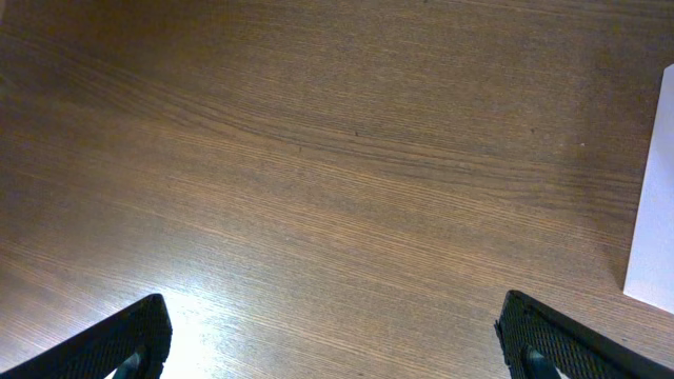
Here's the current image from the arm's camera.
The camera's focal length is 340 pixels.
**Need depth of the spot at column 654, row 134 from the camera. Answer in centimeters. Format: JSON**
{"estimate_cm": 27.4}

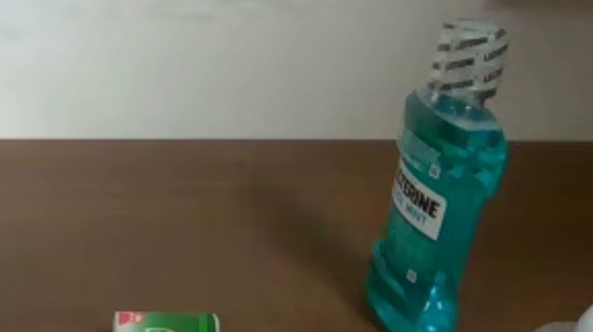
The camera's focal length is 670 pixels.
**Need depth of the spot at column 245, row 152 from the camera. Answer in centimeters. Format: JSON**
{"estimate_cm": 61.9}

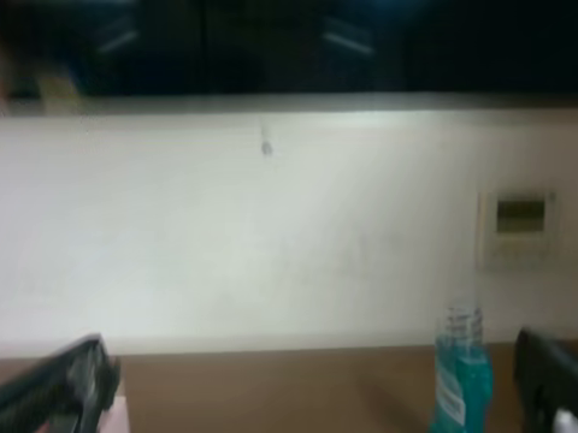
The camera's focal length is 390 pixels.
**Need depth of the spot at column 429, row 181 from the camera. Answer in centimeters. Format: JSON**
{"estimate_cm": 62.2}

